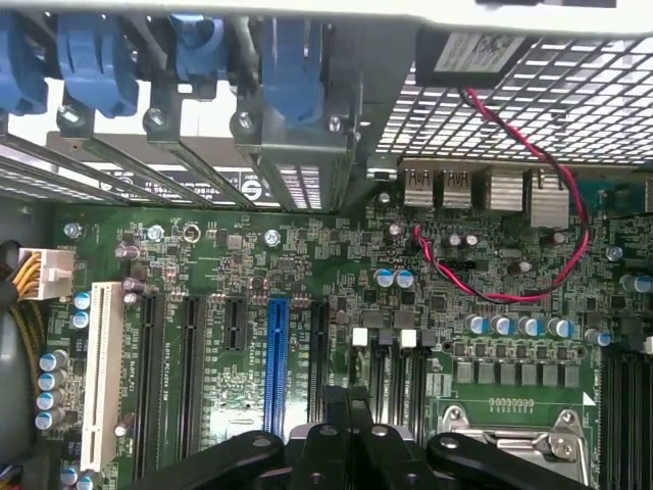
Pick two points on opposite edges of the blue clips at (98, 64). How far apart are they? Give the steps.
Physical size ≈ 1.4 cm
Edge pixels: (60, 72), (131, 58)
Size in pixels = √((131 - 60)² + (72 - 58)²) = 72 px
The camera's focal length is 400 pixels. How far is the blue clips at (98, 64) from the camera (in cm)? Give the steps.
Depth = focal length · physical size / size in pixels = 400 · 1.4 / 72 = 7.8 cm
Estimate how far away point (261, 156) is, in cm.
10.0
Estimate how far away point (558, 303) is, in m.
0.198
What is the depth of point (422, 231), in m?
0.198
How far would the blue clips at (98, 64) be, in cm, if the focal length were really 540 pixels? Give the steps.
Depth = focal length · physical size / size in pixels = 540 · 1.4 / 72 = 10.5 cm
